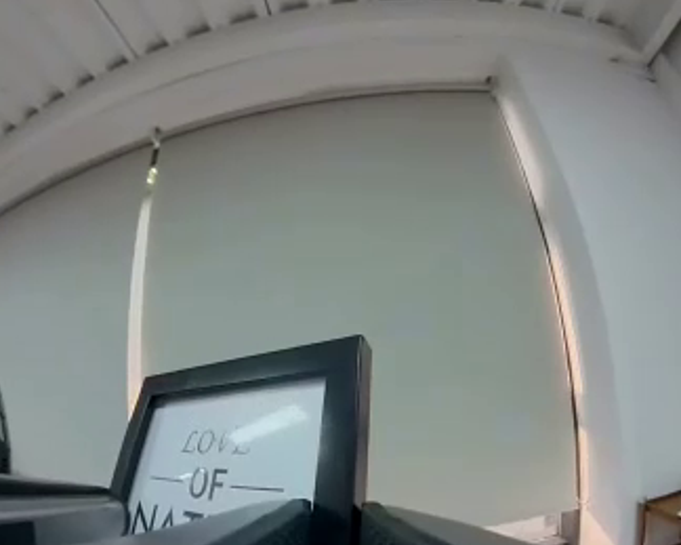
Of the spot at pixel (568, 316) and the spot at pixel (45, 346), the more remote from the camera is the spot at pixel (45, 346).
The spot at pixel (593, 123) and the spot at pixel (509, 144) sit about 0.44 m from each other.
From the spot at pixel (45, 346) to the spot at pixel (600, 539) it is 2.91 m.
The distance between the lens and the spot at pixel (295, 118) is 1.72 m.
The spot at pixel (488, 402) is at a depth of 1.12 m.
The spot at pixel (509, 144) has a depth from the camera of 1.55 m.
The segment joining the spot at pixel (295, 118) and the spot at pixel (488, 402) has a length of 1.69 m.
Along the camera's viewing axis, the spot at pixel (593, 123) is 1.31 m out.
